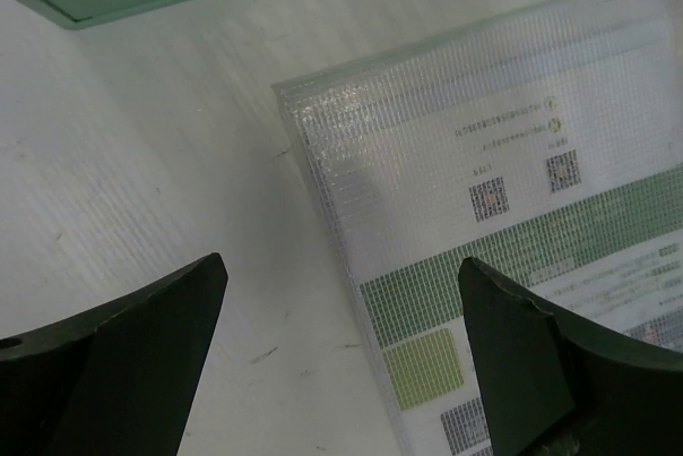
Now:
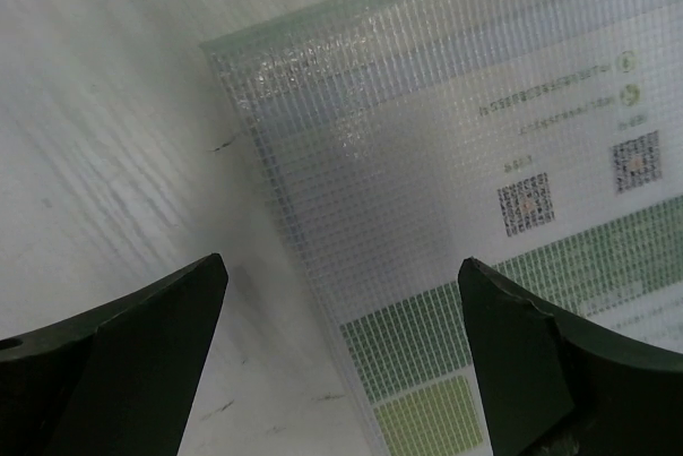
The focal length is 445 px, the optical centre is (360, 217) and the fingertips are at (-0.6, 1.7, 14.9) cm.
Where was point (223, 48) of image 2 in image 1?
[288, 87]
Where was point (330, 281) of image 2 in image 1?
[354, 250]
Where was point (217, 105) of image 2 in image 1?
[282, 125]
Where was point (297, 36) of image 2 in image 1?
[337, 81]
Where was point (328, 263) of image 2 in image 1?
[353, 236]
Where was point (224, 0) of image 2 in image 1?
[289, 58]
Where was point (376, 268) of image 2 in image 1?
[386, 241]
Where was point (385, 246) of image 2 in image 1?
[393, 225]
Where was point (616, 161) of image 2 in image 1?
[549, 170]
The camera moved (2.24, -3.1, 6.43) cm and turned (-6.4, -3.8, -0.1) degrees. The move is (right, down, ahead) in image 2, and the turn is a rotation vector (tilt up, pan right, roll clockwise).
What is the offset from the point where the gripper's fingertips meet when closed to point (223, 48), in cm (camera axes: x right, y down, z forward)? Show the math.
Same point in image 1: (288, 87)
Lens distortion: small
Without the rotation = (288, 87) rotated by (6.4, 3.8, 0.1) degrees = (316, 32)
Shift in x = 316 - 223 = 93 px
Pixels from centre = 316 - 360 = -44 px
Depth = (focal length · move right - pixels from centre · move ahead) / shift = (445 · 2.24 - (-44) · 6.43) / 93 = (996.8 - (-282.92)) / 93 = 1279.72 / 93 = 13.8 cm
Right of the camera = (x - centre x) · depth / focal length = (223 - 360) · 13.8 / 445 = -4.2 cm
Down from the camera = (y - centre y) · depth / focal length = (48 - 217) · 13.8 / 445 = -5.2 cm
Offset = (right, down, depth) - fingertips = (-4.2, -5.2, 13.8) - (-0.6, 1.7, 14.9) = (-3.6, -6.9, -1.1) cm
Between the fingers? no
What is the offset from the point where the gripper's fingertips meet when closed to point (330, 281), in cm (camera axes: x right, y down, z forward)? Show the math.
Same point in image 1: (354, 250)
Lens distortion: small
Without the rotation = (354, 250) rotated by (6.4, 3.8, 0.1) degrees = (384, 200)
Shift in y = 200 - 281 = -81 px
Pixels from centre = 200 - 217 = -17 px
Depth = (focal length · move down - pixels from centre · move ahead) / shift = (445 · (-3.1) - (-17) · 6.43) / (-81) = (-1379.5 - (-109.31)) / (-81) = -1270.19 / (-81) = 15.7 cm
Right of the camera = (x - centre x) · depth / focal length = (330 - 360) · 15.7 / 445 = -1.1 cm
Down from the camera = (y - centre y) · depth / focal length = (281 - 217) · 15.7 / 445 = 2.3 cm
Offset = (right, down, depth) - fingertips = (-1.1, 2.3, 15.7) - (-0.6, 1.7, 14.9) = (-0.5, 0.6, 0.8) cm
Between the fingers? yes
